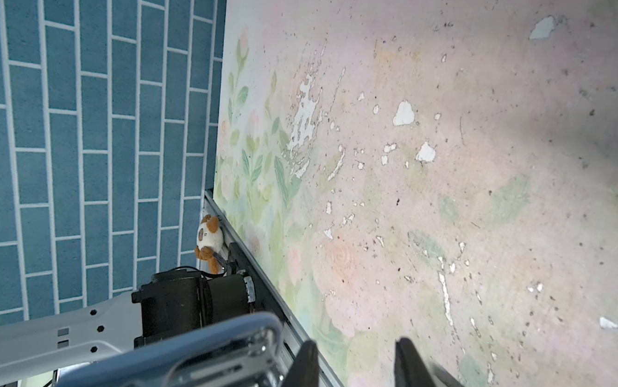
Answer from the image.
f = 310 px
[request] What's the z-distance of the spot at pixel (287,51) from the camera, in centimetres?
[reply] 38.5
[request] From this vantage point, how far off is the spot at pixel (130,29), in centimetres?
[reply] 58.2
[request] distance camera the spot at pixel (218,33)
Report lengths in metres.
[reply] 0.646
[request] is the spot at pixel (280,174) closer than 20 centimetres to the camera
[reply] No
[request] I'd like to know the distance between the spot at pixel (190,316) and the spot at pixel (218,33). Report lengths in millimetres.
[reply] 499
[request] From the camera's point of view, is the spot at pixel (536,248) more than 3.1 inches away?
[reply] Yes
